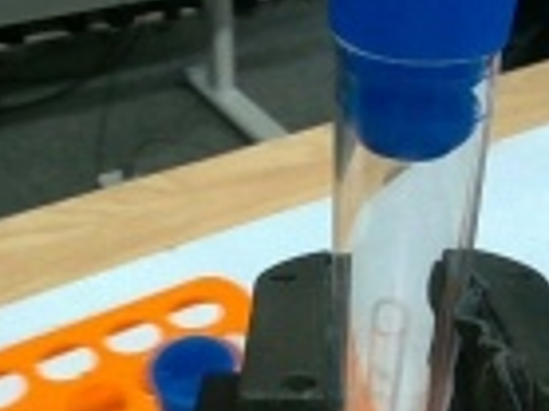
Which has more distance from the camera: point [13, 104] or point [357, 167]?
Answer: point [13, 104]
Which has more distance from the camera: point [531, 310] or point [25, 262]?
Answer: point [25, 262]
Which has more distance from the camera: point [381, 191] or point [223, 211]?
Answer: point [223, 211]
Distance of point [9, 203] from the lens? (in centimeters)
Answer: 161.0 centimeters
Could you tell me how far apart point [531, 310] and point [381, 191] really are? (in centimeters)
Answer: 2.8 centimeters
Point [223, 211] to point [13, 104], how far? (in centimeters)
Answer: 159.8 centimeters
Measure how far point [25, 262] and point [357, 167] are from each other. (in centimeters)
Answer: 37.7 centimeters
